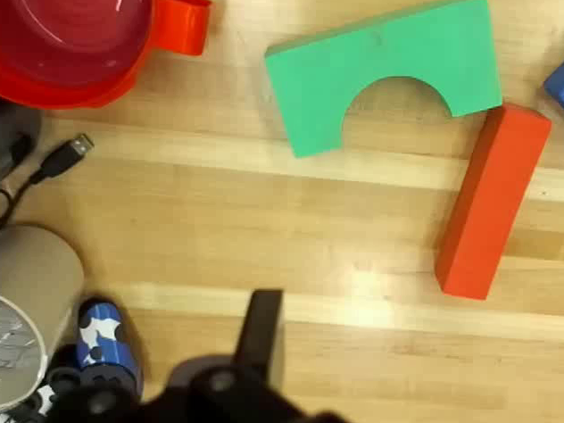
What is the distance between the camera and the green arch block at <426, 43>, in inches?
17.0 in
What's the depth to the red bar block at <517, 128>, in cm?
45.9 cm
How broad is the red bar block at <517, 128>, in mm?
44 mm
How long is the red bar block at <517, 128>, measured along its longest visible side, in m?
0.149 m
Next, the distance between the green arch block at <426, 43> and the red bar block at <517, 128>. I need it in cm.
8.9 cm
